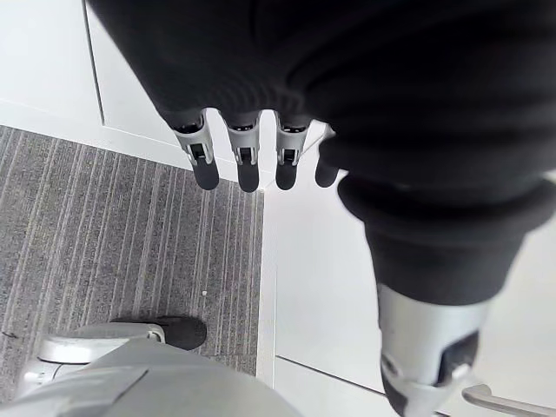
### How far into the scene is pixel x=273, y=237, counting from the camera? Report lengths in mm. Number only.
624

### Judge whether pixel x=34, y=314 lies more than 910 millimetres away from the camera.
No.

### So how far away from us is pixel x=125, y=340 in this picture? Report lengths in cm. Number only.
28.7

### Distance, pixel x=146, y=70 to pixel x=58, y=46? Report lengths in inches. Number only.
16.3

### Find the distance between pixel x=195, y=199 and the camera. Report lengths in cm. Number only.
64.3

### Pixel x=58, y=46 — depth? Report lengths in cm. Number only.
33.8

